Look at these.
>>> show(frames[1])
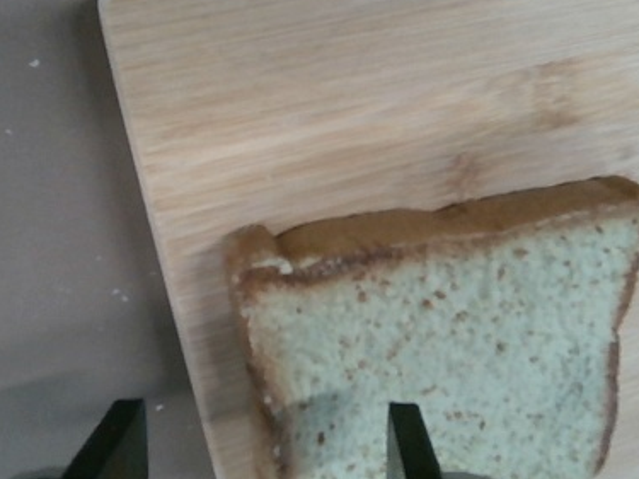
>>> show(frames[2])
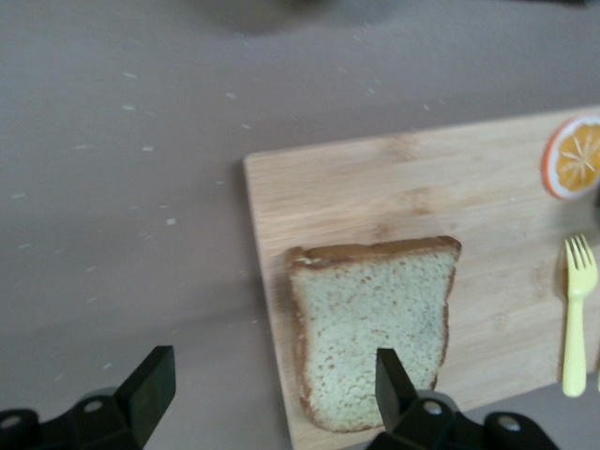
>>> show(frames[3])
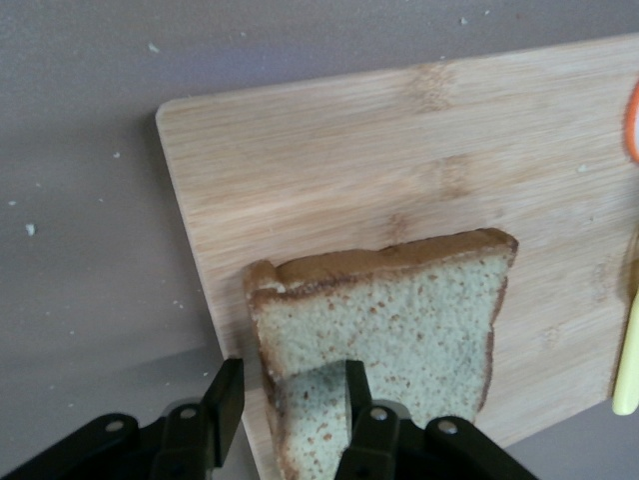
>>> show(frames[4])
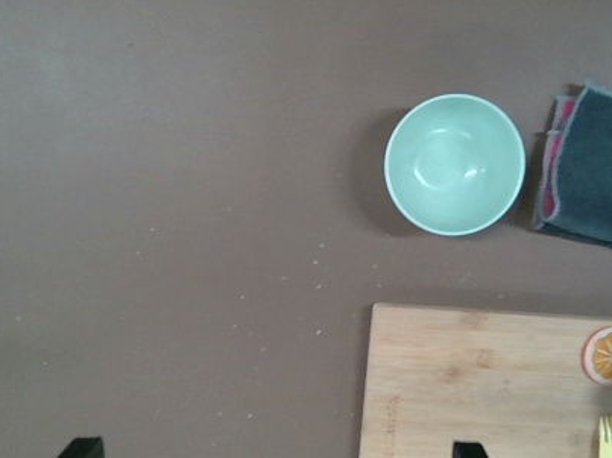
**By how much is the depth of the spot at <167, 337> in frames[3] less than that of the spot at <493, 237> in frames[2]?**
101 mm

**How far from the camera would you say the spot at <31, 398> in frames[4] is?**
577 mm

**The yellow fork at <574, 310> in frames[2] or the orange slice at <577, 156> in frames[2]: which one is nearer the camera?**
the orange slice

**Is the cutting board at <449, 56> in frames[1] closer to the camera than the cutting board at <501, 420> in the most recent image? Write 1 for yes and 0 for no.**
1

